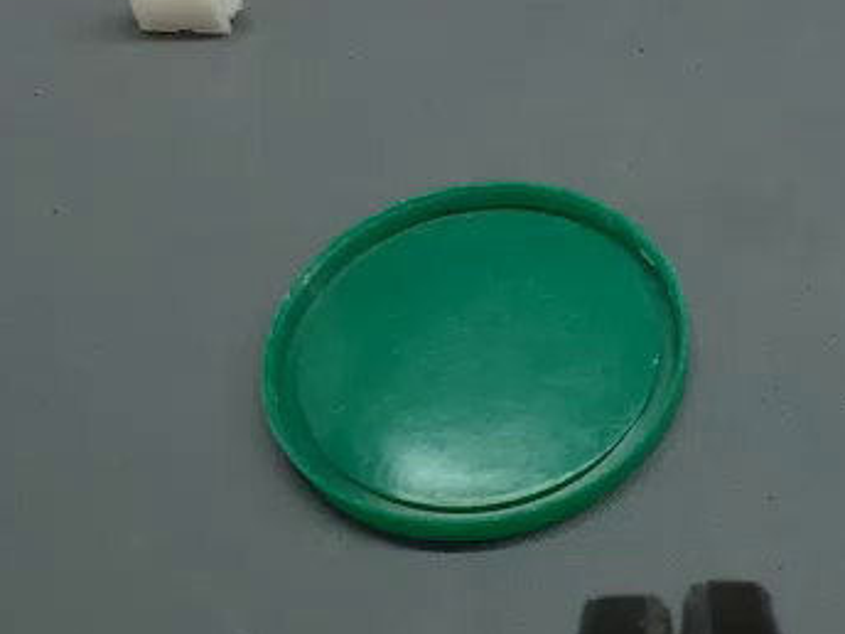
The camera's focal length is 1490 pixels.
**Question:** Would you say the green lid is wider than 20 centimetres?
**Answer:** No.

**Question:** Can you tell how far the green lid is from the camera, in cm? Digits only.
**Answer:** 30.6

